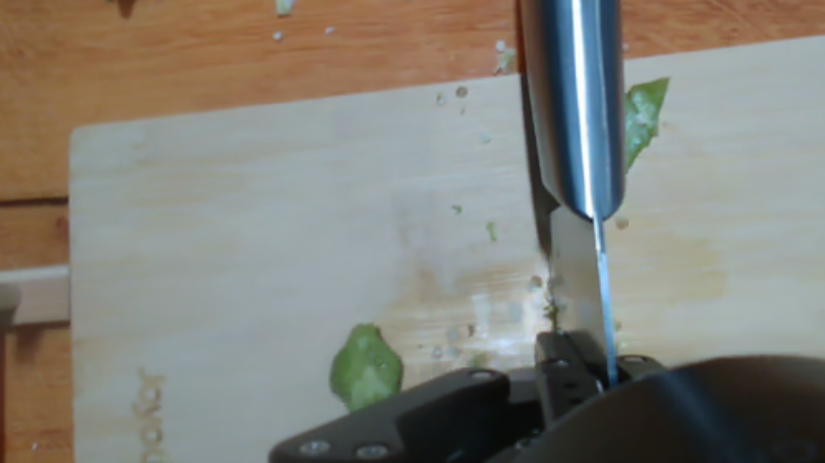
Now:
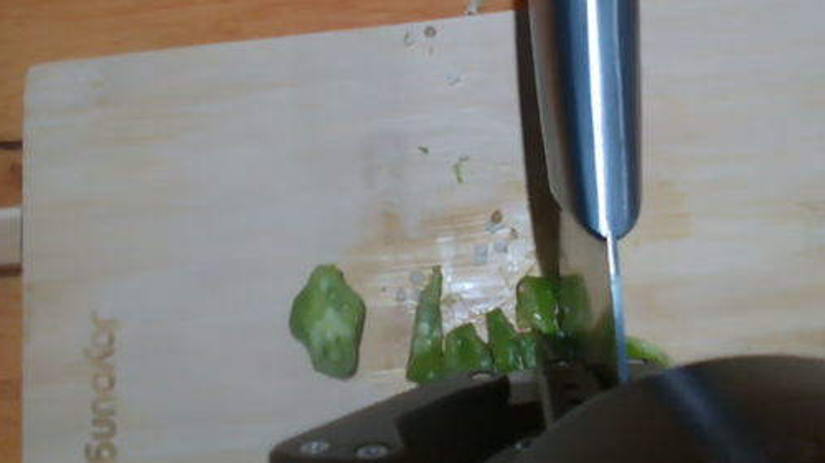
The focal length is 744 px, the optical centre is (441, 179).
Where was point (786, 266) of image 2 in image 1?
[818, 325]
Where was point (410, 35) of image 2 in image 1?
[442, 96]
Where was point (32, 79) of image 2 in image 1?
[76, 140]
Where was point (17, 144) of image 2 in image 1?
[63, 201]
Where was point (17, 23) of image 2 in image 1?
[62, 82]
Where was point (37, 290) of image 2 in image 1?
[85, 346]
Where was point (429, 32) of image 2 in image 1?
[461, 92]
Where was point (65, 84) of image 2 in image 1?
[110, 146]
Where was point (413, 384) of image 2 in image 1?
hidden
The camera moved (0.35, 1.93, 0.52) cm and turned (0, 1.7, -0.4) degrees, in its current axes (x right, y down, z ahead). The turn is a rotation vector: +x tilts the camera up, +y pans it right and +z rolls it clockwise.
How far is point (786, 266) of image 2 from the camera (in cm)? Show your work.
Same point in image 1: (818, 325)
Lens distortion: small
With the camera's turn undone = (818, 325) rotated by (0, -1.7, 0.4) degrees = (790, 325)
Disparity in y = 325 - 266 = 59 px
Pixels from centre = 325 - 179 = 146 px
Depth = (focal length × move down - pixels from centre × move ahead) / disparity = (744 × 1.93 - 146 × 0.52) / 59 = (1435.92 - 75.92) / 59 = 1360 / 59 = 23.1 cm
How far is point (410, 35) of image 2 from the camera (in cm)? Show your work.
Same point in image 1: (442, 96)
Lens distortion: small
With the camera's turn undone = (442, 96) rotated by (0, -1.7, 0.4) degrees = (420, 96)
Disparity in y = 96 - 35 = 61 px
Pixels from centre = 96 - 179 = -83 px
Depth = (focal length × move down - pixels from centre × move ahead) / disparity = (744 × 1.93 - (-83) × 0.52) / 61 = (1435.92 - (-43.16)) / 61 = 1479.08 / 61 = 24.2 cm
